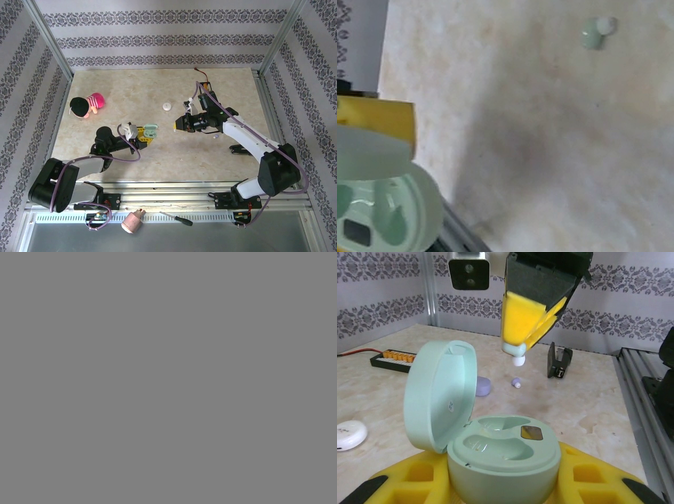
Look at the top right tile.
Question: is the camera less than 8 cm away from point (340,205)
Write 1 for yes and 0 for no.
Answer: 0

